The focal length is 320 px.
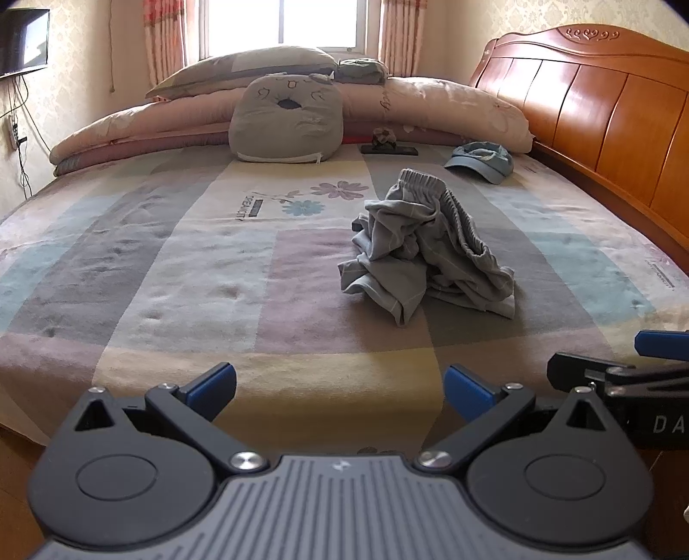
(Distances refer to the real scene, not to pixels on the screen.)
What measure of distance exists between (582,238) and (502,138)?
24.44 inches

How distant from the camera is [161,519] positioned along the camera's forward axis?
3.9cm

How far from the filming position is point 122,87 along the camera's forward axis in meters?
1.779

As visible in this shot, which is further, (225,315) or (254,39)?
(254,39)

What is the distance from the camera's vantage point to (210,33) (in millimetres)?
1928

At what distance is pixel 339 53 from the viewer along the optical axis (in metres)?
2.156

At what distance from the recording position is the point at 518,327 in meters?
0.319

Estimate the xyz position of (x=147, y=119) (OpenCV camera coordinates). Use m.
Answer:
(-0.682, -0.602, 0.858)

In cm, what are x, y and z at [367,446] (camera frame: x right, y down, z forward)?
(2.2, 13.4, 25.4)

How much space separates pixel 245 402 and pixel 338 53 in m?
2.826

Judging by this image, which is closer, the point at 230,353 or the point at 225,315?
the point at 230,353

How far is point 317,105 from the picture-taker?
76.5cm

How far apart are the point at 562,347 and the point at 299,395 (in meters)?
0.285

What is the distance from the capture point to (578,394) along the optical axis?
0.079 meters

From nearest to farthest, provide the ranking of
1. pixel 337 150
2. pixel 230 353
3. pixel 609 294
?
pixel 230 353 → pixel 609 294 → pixel 337 150

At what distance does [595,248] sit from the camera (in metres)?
0.469

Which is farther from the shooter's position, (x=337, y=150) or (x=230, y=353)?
(x=337, y=150)

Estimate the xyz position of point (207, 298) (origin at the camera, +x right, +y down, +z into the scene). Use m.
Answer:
(-0.152, 0.009, 0.341)

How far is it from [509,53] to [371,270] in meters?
1.725

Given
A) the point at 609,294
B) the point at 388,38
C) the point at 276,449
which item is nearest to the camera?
the point at 276,449

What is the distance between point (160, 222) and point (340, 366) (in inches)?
16.58

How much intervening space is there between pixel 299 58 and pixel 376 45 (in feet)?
5.841

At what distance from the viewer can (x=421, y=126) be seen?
0.951 m
